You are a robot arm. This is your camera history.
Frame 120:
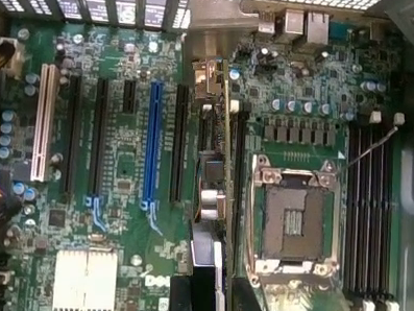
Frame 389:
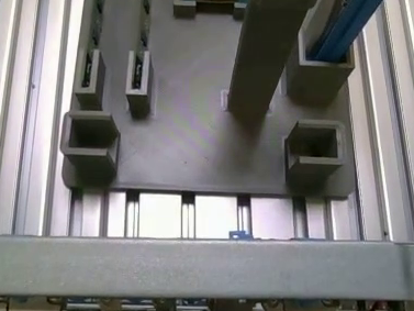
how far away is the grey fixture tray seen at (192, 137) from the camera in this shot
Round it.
12 in
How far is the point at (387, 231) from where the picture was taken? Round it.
12 in
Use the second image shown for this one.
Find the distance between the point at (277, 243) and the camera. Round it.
5 in
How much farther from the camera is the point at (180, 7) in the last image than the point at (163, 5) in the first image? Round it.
3 in
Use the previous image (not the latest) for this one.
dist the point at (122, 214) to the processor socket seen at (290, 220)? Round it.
5 in
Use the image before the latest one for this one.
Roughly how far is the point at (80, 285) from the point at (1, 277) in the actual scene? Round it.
2 in
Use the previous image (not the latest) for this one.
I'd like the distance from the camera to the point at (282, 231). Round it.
13 in
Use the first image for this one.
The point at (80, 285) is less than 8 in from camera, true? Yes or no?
No
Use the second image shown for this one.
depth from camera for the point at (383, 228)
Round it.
12 in
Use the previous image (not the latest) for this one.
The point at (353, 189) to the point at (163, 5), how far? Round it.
8 in
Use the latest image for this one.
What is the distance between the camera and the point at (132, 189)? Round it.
12 in
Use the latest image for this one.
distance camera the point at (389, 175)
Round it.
13 in
